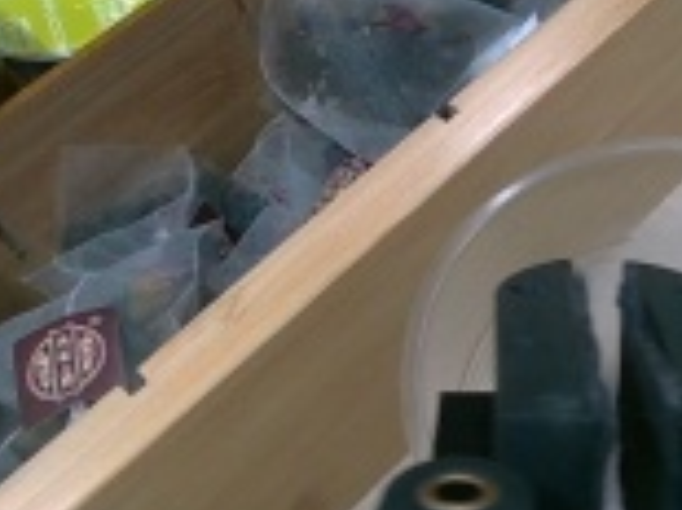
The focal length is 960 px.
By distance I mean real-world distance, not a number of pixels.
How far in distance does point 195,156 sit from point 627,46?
99mm

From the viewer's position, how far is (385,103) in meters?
0.19

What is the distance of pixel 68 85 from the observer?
20.3 cm

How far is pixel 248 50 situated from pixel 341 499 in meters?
0.10

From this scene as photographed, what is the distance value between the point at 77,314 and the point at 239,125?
69 mm

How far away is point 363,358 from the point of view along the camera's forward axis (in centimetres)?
18.0

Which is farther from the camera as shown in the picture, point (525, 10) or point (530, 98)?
point (525, 10)

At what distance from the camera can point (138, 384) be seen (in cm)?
15.7

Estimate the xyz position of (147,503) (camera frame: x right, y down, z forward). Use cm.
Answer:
(-3.0, 4.0, 16.1)

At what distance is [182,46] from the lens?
0.21 meters

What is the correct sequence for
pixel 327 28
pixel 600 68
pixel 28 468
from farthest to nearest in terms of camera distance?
pixel 327 28
pixel 600 68
pixel 28 468

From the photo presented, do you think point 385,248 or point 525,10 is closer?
point 385,248

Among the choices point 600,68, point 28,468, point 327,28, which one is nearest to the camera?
point 28,468

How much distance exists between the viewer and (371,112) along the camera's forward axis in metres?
0.19

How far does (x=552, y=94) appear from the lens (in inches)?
6.72

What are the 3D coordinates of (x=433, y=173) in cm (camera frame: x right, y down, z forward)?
(1.6, -1.4, 16.5)

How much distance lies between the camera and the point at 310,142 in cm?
20.6

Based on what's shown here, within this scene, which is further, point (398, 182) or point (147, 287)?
point (147, 287)

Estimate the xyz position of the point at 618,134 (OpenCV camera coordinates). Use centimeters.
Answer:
(5.9, -2.6, 19.8)

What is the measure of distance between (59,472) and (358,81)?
9.1 cm

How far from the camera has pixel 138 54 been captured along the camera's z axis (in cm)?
20.9

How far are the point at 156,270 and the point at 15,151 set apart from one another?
36mm

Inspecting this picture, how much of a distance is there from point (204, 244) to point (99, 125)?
0.04 m
